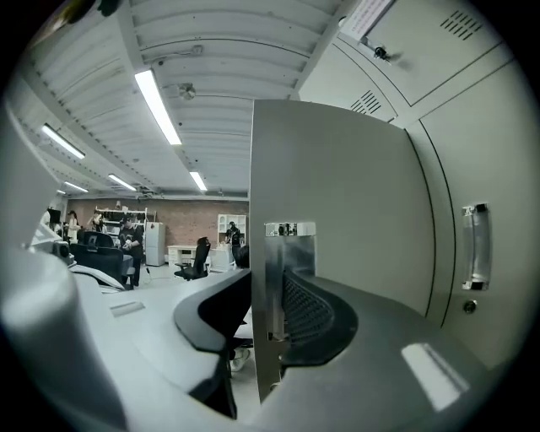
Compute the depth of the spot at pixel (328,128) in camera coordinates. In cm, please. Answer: The camera is separated from the spot at pixel (328,128) by 11.4 centimeters.
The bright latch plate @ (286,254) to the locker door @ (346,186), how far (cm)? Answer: The locker door @ (346,186) lies at a distance from the bright latch plate @ (286,254) of about 8.3 centimeters.
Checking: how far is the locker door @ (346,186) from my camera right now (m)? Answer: Looking through the camera, the locker door @ (346,186) is about 0.108 meters away.
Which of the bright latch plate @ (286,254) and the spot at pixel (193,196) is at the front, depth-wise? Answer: Of the bright latch plate @ (286,254) and the spot at pixel (193,196), nearest the camera position is the bright latch plate @ (286,254).
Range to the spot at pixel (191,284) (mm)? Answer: The distance from the camera to the spot at pixel (191,284) is 66 millimeters.
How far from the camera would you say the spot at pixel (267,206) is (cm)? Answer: Relative to the camera, the spot at pixel (267,206) sits at a depth of 10.3 centimeters.
